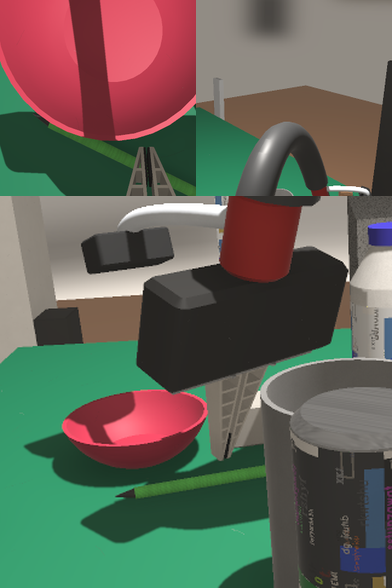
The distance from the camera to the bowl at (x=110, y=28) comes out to 5.0 inches.
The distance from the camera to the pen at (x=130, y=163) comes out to 5.8 inches.
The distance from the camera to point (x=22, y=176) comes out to 6.9 inches.
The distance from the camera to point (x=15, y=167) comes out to 6.9 inches.
